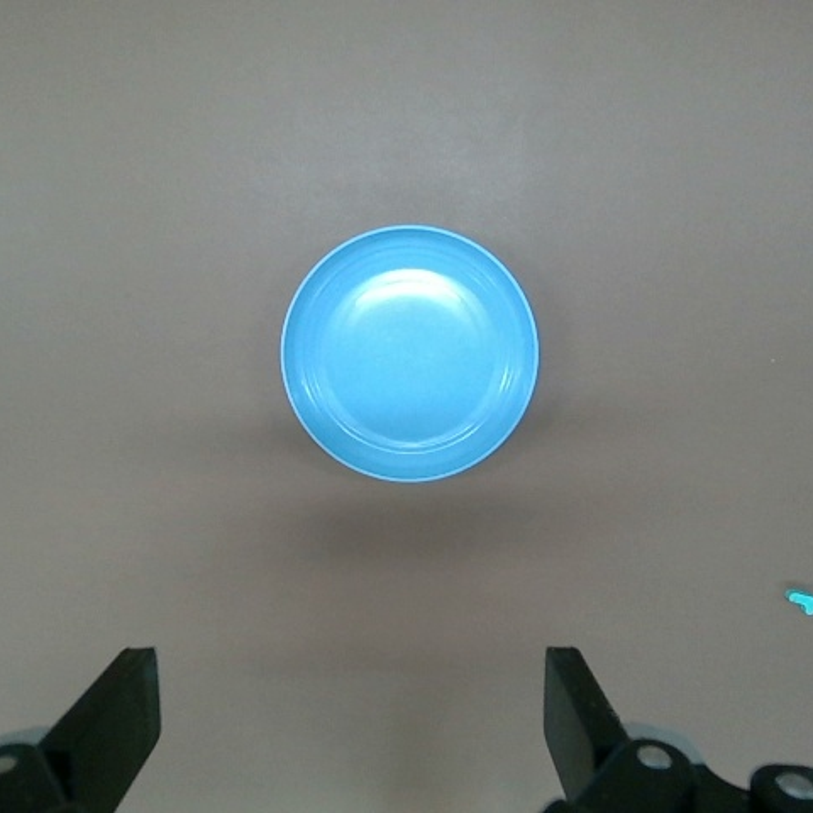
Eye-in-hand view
**Exercise: find the lateral displacement from the fingertips to the blue plate at <410, 354>.**
Right 2.2 cm.

**How far forward must the end effector still travel before its fingertips draw even with the blue plate at <410, 354>?**
36.7 cm.

**My hand camera: how far up or down to the blue plate at <410, 354> from my aim?**
Up 7.7 cm.

